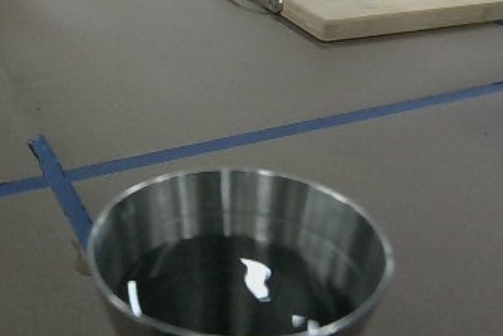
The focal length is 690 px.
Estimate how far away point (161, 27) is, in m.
0.524
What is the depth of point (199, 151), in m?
0.368
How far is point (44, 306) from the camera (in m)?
0.263
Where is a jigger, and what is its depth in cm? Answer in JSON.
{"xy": [242, 281], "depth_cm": 20.1}
